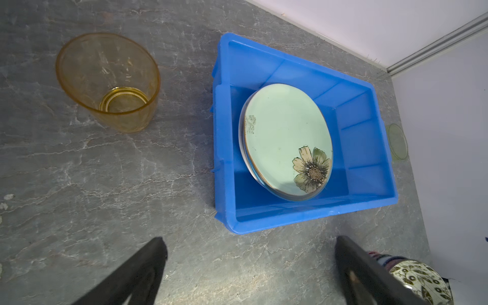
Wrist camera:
**Question:** How wide should I open the fingers to get around the flower?
(A) 3.5 cm (B) 15.1 cm (C) 7.3 cm (D) 1.7 cm
**Answer:** C

**Question:** What is the distance between the camera and the flower?
(A) 32.9 cm (B) 56.6 cm
**Answer:** A

